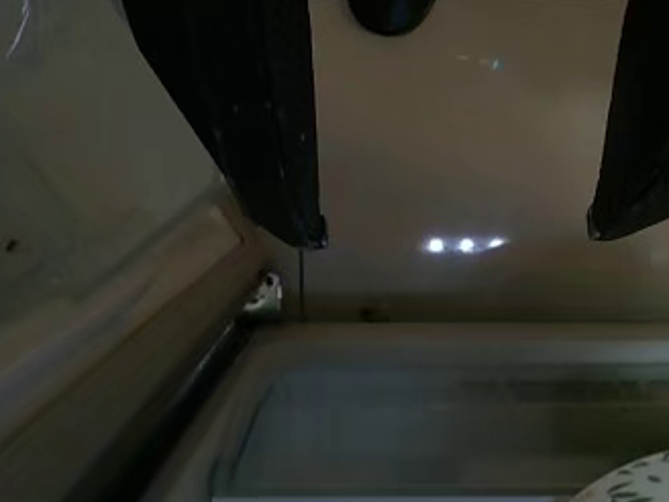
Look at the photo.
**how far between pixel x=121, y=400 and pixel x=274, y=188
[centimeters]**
Roughly 17.4 cm.

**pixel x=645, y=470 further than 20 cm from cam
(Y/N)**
Y.

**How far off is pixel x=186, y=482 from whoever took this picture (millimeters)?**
Roughly 263 mm.

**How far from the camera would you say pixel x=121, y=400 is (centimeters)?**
Roughly 24.8 cm.

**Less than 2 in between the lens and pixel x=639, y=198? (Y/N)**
N.

